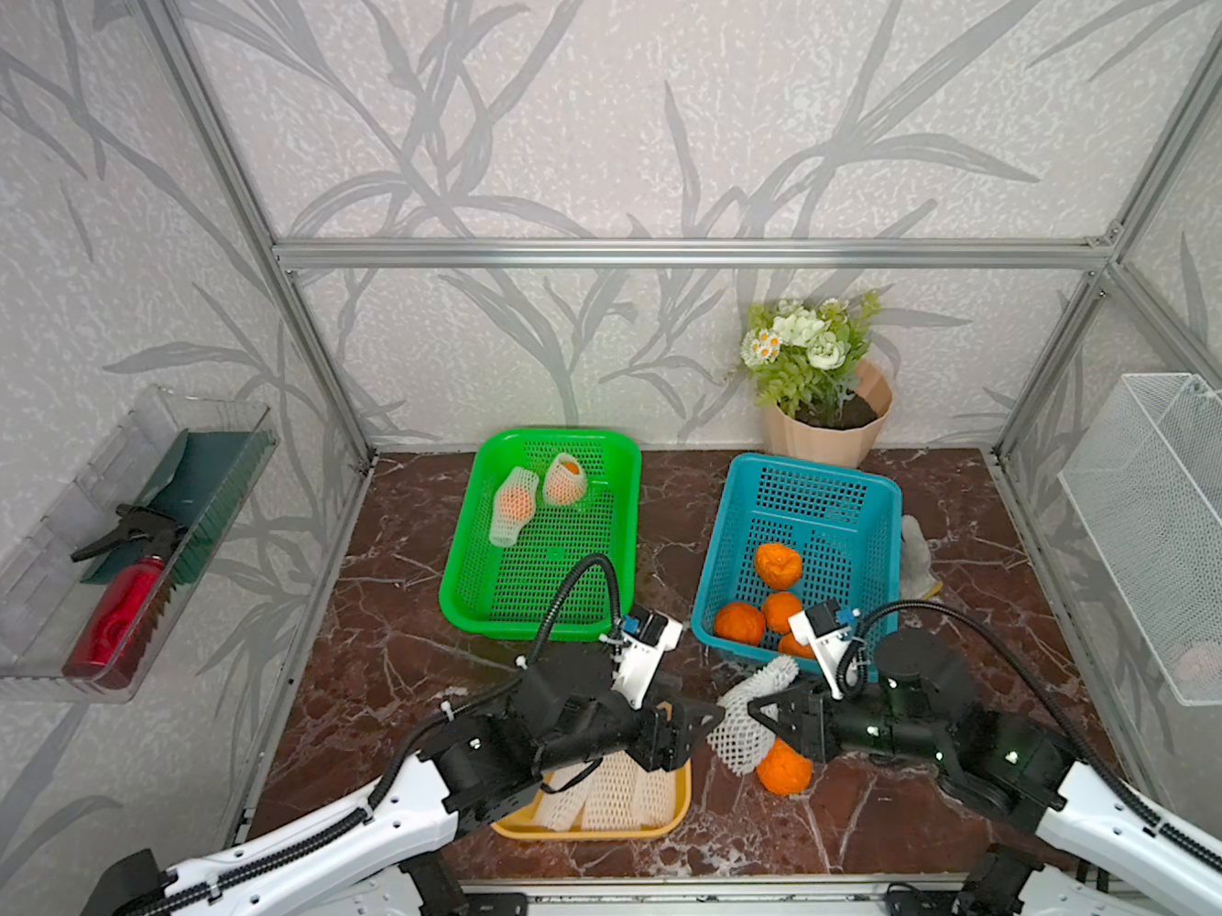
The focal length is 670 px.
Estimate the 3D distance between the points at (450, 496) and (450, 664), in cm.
32.2
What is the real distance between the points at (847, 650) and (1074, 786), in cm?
20.4
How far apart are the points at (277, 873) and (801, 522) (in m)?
0.850
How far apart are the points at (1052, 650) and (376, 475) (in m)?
1.127
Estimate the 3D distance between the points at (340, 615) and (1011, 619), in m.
1.008
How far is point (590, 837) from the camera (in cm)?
80.8
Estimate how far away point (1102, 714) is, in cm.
92.3
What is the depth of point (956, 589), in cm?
104.2
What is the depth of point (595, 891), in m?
0.779
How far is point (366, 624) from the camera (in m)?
1.006
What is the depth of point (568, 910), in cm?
77.9
